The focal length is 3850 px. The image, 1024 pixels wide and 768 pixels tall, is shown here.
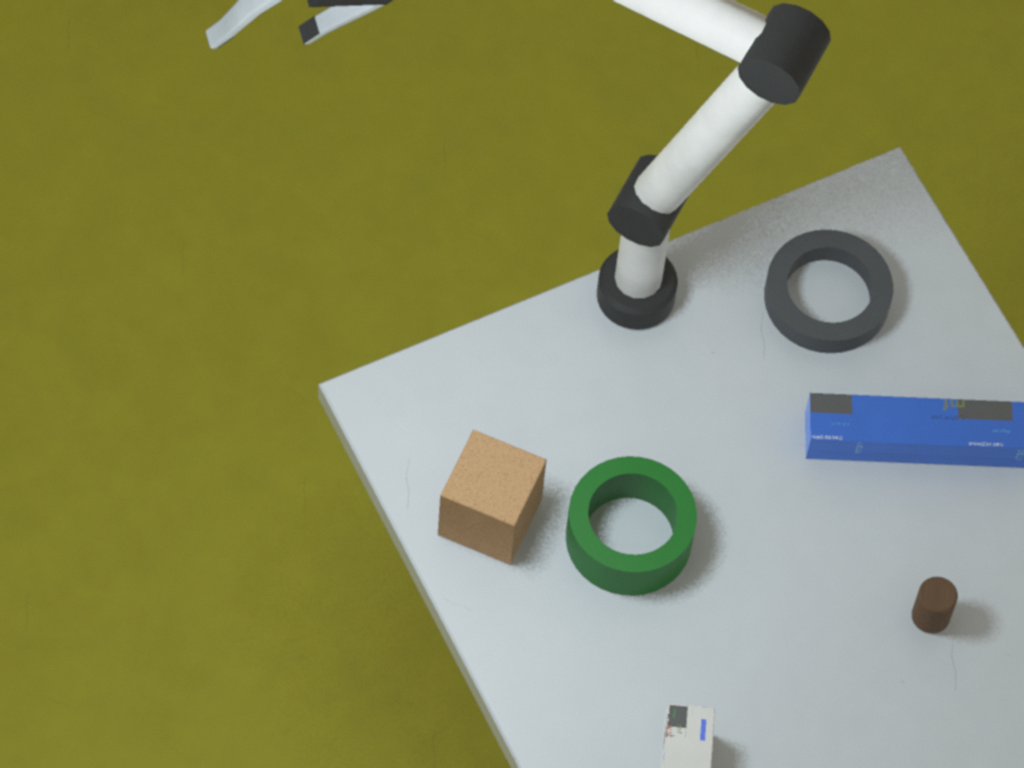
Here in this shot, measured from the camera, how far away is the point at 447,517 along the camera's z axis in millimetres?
3246

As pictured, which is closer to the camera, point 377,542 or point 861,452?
point 861,452

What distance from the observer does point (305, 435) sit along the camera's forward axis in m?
4.281

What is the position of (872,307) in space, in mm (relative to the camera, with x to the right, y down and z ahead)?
(317, -67, 3380)

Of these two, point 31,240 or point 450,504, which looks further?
point 31,240

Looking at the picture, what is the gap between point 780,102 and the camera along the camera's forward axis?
117.24 inches

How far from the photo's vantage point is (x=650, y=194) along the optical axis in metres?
3.205

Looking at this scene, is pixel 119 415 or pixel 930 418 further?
pixel 119 415

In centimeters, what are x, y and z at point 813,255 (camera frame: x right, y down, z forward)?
(26.8, -11.4, 341.6)

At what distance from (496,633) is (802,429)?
332mm

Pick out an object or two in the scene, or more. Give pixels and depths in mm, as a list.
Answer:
- box [491, 497]: 3216 mm

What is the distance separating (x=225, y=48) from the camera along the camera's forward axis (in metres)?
4.512

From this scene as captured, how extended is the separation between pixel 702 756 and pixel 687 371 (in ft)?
1.273

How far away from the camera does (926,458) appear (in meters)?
3.328

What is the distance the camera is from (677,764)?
313.9 centimetres

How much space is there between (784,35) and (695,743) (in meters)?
0.598

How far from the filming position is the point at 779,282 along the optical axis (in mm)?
3388

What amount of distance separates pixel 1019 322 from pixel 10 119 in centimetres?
118.5
